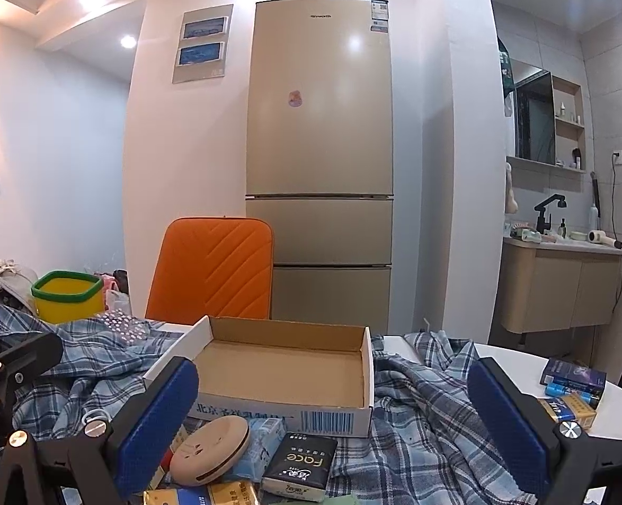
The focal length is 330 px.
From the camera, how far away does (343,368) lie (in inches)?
15.86

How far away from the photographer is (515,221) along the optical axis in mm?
1492

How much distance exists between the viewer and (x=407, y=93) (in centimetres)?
150.8

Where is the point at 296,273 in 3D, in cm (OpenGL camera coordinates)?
(-5.0, -7.3, -115.8)

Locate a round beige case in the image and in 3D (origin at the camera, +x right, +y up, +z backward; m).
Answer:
(211, 447), at (-0.078, -0.147, -0.208)

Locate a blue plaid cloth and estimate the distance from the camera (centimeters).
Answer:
(440, 437), 25.1 centimeters

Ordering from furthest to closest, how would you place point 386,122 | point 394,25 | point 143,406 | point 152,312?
point 394,25 → point 386,122 → point 152,312 → point 143,406

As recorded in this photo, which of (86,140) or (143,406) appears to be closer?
(143,406)

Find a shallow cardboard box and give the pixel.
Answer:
(281,368)

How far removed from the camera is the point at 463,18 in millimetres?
1015

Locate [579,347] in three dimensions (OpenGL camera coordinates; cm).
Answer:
(174.0, -61.1, -151.7)

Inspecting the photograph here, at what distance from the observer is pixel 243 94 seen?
1549 mm

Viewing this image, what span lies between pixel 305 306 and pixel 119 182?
298.2 centimetres

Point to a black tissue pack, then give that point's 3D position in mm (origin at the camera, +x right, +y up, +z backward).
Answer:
(302,460), at (-9, -161, -215)

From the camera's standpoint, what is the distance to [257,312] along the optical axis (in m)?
0.691

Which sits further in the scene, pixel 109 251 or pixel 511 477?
pixel 109 251

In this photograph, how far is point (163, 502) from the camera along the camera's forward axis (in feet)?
0.532

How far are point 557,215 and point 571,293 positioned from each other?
0.582 m

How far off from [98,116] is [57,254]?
1444 mm

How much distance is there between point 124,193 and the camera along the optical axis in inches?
66.22

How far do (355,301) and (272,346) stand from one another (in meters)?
0.738
